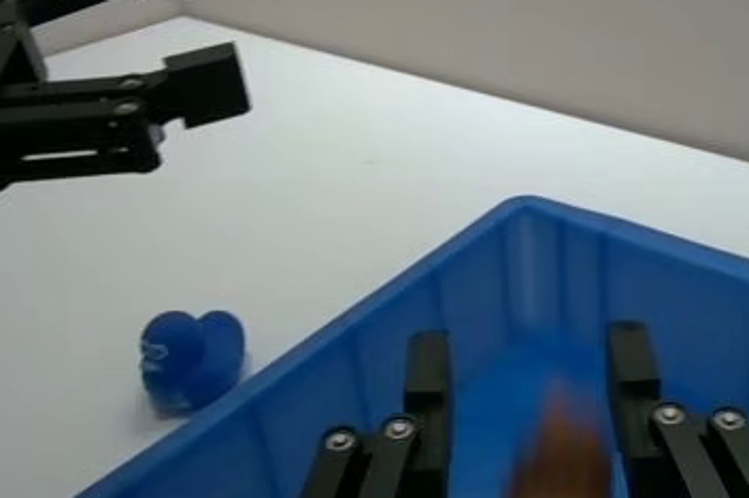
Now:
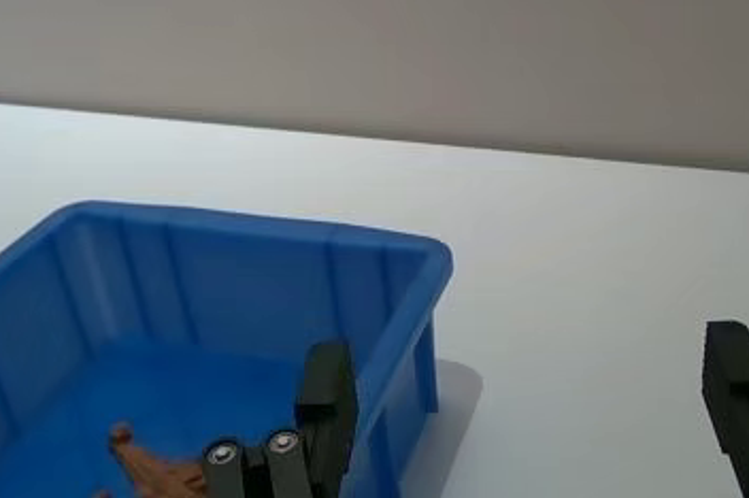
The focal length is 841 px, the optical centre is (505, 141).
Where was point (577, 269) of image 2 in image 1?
out of view
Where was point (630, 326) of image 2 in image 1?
out of view
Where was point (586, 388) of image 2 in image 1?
out of view
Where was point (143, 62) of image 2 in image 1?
[567, 64]
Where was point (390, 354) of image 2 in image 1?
out of view
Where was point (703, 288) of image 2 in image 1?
out of view
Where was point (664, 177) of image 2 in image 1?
out of view
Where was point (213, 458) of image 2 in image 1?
on the gripper
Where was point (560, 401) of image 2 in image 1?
out of view
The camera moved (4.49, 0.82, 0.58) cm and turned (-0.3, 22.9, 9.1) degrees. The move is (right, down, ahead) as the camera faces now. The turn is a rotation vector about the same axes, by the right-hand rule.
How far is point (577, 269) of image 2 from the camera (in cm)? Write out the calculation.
Same point in image 1: out of view, so can't triangulate
Depth by eye ≈ 43.5 cm
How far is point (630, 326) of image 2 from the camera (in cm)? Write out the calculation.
Same point in image 1: out of view, so can't triangulate
Depth by eye ≈ 39.5 cm
